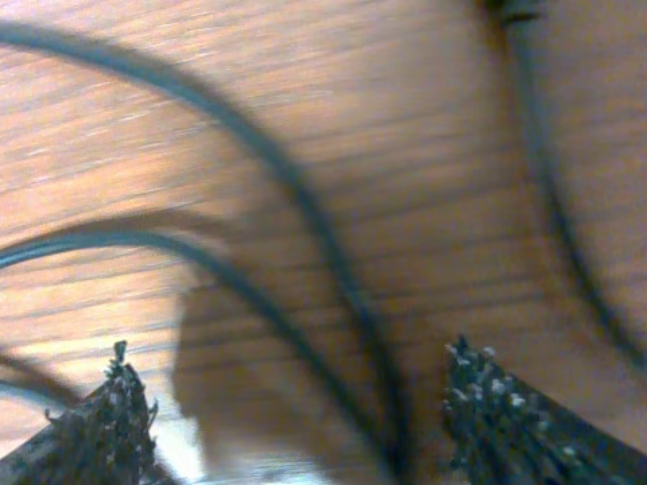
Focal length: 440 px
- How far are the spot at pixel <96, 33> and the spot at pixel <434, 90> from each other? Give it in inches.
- approx. 3.8 in
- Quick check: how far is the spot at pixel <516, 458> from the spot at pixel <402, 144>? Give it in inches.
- approx. 2.8 in
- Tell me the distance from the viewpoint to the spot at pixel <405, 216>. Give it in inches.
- approx. 4.2 in
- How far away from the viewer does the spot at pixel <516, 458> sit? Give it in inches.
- approx. 2.7 in
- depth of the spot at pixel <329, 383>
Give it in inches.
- approx. 4.1 in
